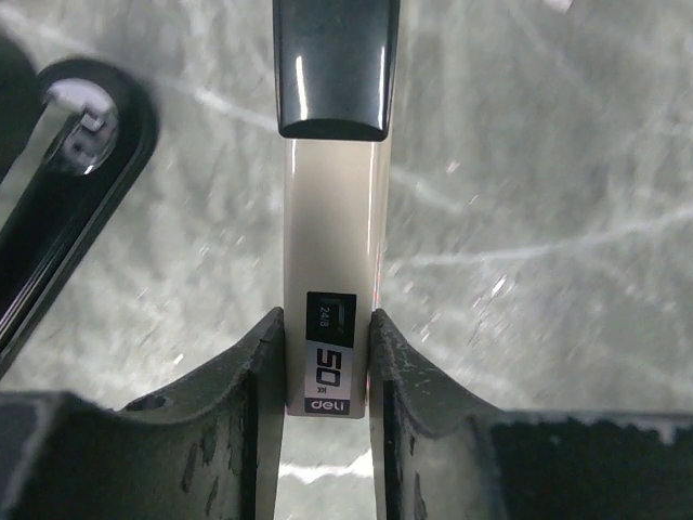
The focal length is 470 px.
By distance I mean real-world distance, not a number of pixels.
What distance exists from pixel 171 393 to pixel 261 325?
0.043 m

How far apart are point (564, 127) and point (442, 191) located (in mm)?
49

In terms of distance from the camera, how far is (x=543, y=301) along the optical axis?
6.68 inches

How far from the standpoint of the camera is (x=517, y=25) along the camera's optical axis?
0.159 metres

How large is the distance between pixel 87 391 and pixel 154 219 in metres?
0.067

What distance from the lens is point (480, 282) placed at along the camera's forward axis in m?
0.168

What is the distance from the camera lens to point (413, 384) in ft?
0.285

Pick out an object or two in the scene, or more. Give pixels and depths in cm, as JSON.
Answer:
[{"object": "opened stapler", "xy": [330, 238], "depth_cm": 11.6}]

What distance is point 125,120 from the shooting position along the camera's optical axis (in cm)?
15.1

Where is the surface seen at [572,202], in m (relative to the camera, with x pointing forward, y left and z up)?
(0.166, -0.081, 0.021)

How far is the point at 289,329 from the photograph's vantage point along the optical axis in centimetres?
12.3

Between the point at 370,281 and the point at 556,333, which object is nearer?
the point at 370,281

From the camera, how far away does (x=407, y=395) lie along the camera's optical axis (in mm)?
80

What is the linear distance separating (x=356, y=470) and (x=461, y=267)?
0.279ft

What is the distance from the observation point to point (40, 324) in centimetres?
16.4

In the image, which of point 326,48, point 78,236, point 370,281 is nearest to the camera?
point 326,48

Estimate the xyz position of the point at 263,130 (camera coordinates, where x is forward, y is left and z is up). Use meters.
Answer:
(0.160, 0.028, 0.044)

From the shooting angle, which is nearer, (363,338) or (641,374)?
(363,338)
